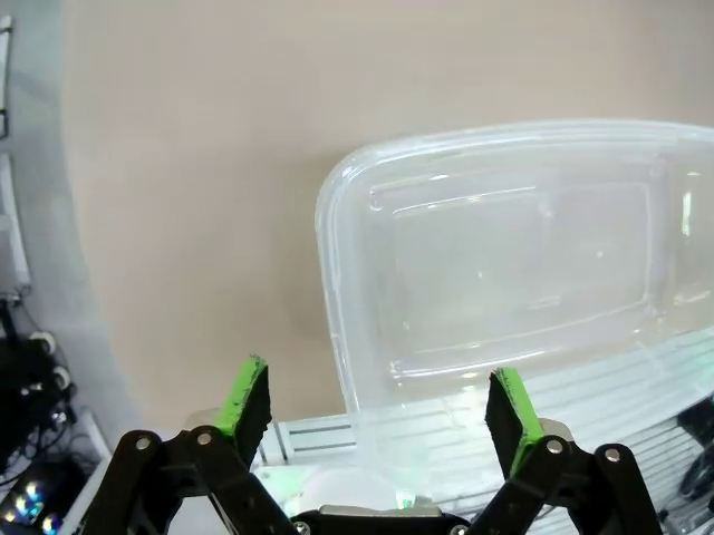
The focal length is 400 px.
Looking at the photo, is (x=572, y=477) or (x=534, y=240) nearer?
(x=572, y=477)

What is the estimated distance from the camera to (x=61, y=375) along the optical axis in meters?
1.18

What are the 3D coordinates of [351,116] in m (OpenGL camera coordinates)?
(-0.004, 0.108, -0.264)

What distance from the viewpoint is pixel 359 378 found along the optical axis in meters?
0.32

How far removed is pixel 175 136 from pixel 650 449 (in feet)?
2.85

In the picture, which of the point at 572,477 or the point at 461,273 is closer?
the point at 572,477

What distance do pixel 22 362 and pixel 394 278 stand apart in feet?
4.63

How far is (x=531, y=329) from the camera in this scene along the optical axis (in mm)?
313

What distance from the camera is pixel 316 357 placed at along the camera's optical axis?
12.17 inches

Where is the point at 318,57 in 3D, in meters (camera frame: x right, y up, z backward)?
(-0.027, 0.149, -0.252)

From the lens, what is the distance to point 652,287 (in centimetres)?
31.1

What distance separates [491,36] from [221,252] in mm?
257

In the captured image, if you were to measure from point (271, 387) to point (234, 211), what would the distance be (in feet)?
0.47

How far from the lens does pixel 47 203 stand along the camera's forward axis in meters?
1.07

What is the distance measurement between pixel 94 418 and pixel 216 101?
1552mm

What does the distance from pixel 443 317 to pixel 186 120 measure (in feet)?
0.79

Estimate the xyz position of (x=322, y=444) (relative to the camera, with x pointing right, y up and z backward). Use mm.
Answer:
(-45, -227, -504)

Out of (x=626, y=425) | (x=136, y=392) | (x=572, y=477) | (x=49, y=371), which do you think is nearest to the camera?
(x=572, y=477)

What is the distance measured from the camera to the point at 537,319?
12.24 inches

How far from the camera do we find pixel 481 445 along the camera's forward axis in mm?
344

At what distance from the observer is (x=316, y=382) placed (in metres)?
0.32

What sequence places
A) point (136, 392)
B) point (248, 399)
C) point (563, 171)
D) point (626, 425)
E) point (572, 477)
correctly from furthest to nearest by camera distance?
1. point (626, 425)
2. point (136, 392)
3. point (563, 171)
4. point (248, 399)
5. point (572, 477)
